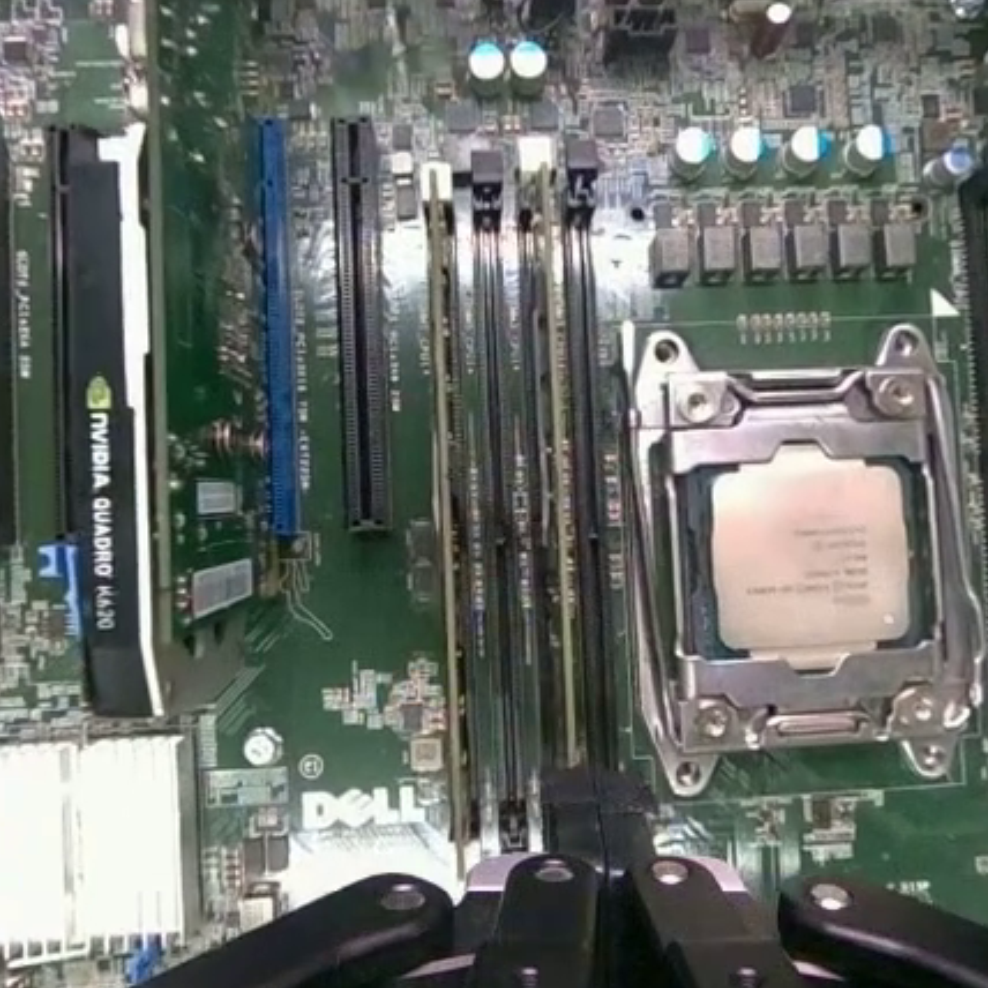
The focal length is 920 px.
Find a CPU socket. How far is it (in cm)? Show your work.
Position in the image: (804, 610)
Opposite edges: (628, 560), (964, 554)
Apparent span = √((964 - 628)² + (560 - 554)²) = 336 px
True span ≈ 7.6 cm
Distance = focal length · true span / apparent span = 920 · 7.6 / 336 = 20.8 cm
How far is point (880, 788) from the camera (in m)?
0.205
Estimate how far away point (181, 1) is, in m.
0.144
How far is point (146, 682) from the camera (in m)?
0.132
